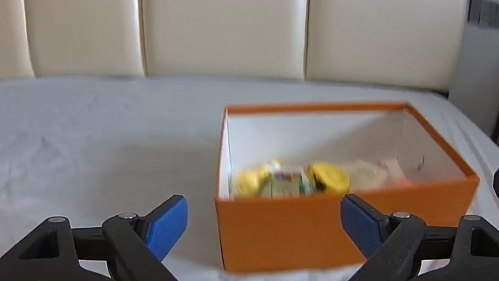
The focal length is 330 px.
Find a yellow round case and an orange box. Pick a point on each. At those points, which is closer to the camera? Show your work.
Yellow round case: at (329, 175), depth ~ 41.5 cm
Orange box: at (284, 236), depth ~ 31.5 cm
Compare the depths: 31.5 < 41.5
Answer: orange box
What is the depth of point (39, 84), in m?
0.914
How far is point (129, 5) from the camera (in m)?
0.828
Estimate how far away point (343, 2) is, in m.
0.783
